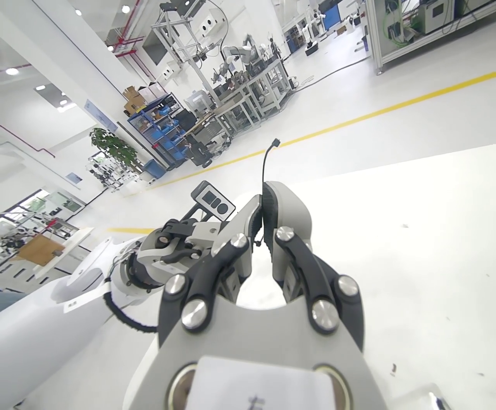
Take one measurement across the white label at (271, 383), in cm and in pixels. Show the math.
Actual size ≈ 3.5 cm
Opposite edges: (193, 383), (331, 383)
Size in the image = 331 − 193 = 138 px
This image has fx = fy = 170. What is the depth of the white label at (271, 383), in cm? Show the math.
Depth = focal length × actual size ÷ size in the image = 170 × 3.5 ÷ 138 = 4.3 cm
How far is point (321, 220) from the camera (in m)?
0.421
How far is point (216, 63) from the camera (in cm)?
398.2
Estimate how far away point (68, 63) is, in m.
3.585
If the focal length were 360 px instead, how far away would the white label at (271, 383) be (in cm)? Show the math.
Depth = focal length × actual size ÷ size in the image = 360 × 3.5 ÷ 138 = 9.1 cm
